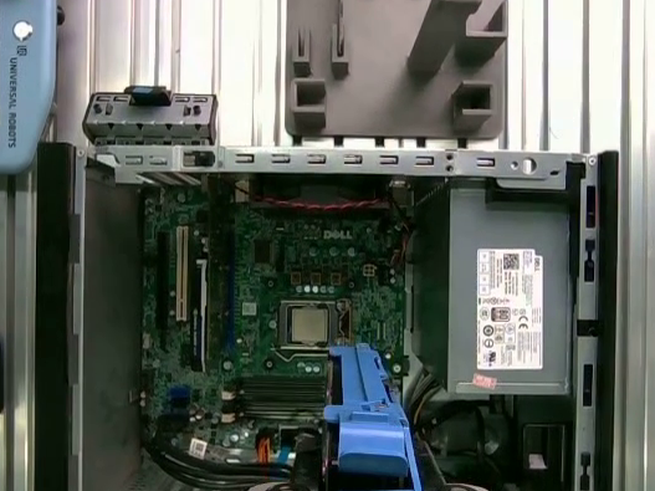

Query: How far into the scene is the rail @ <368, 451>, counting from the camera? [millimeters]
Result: 115 mm
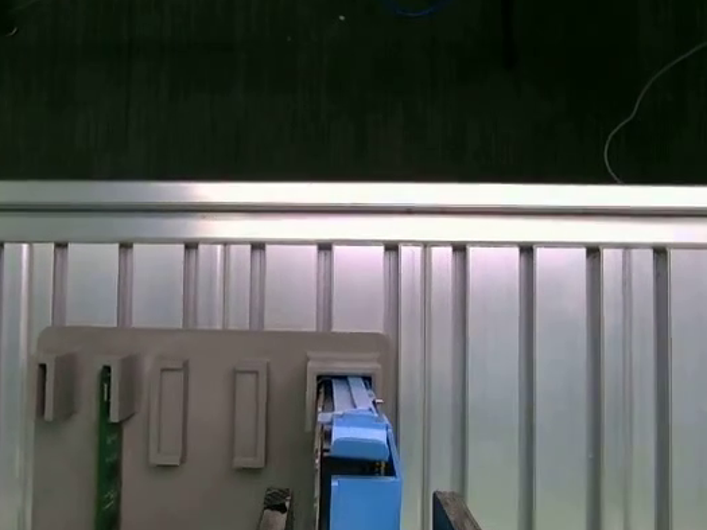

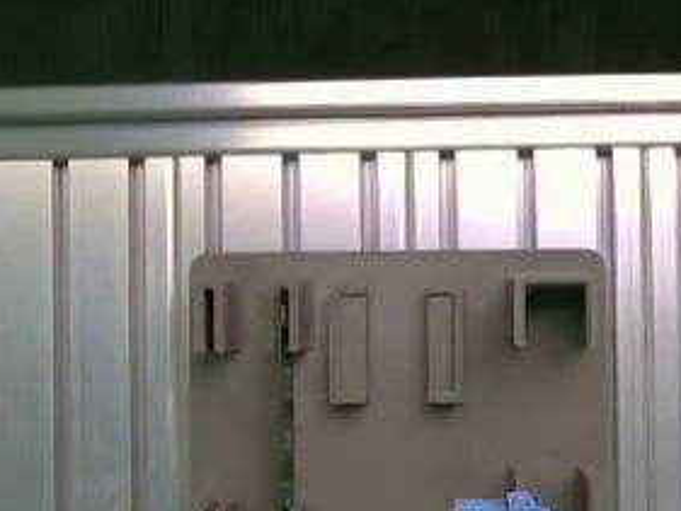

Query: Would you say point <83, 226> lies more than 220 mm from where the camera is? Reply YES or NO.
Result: YES
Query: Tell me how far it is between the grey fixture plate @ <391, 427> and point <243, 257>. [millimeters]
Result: 111 mm
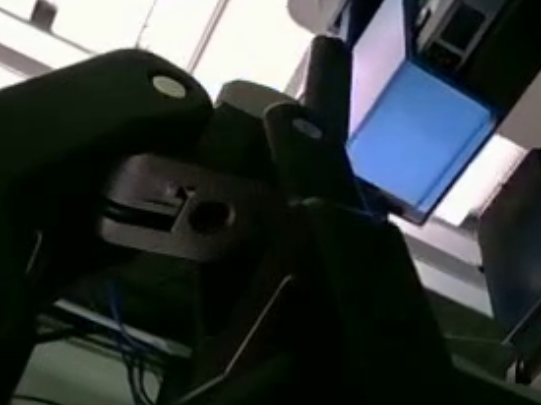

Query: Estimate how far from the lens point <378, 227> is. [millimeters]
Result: 94 mm
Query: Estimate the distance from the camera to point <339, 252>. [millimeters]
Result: 87 mm
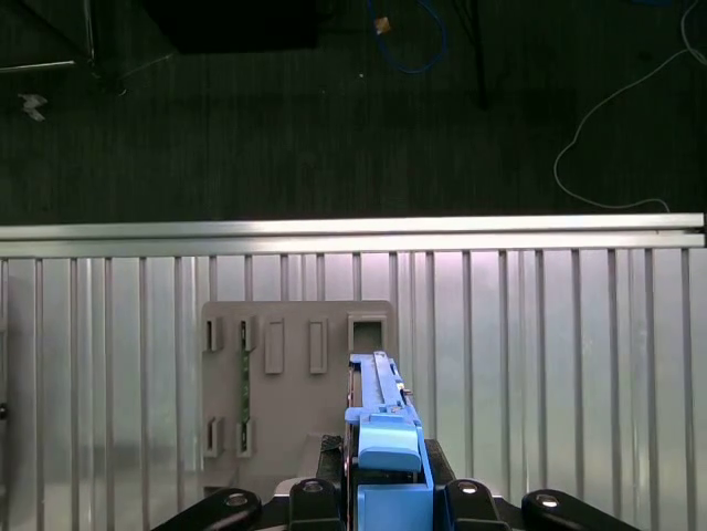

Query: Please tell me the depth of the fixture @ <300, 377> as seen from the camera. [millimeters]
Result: 466 mm
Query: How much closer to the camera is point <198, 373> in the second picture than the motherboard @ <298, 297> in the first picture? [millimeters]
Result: 151 mm
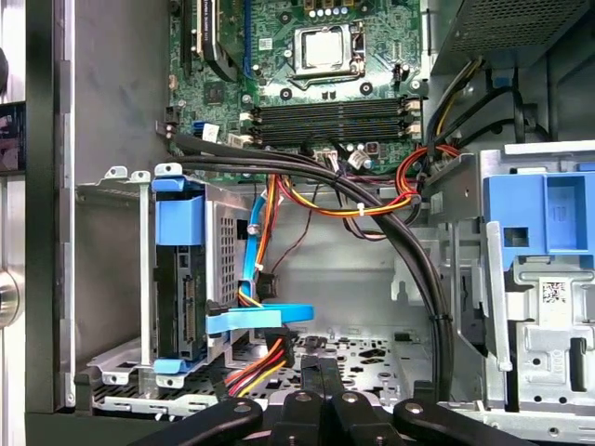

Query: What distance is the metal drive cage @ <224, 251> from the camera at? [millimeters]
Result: 246 mm
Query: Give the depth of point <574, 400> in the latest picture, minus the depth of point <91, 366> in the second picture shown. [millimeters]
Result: -125 mm
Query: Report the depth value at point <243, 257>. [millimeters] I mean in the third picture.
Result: 487 mm
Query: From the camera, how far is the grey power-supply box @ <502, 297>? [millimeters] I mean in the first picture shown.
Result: 312 mm
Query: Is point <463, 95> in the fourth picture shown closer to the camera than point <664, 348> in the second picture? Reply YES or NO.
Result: YES
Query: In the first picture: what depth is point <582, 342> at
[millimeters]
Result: 300 mm
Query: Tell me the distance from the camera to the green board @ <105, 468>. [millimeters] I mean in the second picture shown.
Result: 279 mm
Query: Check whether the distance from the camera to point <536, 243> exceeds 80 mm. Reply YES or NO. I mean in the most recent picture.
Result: YES
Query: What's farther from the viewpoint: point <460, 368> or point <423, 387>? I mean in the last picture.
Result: Point <460, 368>
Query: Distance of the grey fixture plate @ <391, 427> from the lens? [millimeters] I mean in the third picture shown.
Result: 468 mm
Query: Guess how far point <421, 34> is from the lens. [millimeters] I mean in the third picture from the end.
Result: 147 mm
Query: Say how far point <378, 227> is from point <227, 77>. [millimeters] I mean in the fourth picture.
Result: 236 mm
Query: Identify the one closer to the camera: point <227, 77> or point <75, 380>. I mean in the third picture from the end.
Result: Point <227, 77>
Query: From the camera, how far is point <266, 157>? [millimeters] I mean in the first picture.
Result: 303 mm
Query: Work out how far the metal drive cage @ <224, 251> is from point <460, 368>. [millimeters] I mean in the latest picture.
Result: 163 mm
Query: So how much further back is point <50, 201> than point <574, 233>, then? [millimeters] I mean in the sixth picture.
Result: 35 mm
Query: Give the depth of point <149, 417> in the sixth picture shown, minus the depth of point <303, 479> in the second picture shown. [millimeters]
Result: -101 mm
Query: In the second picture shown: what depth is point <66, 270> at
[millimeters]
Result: 311 mm
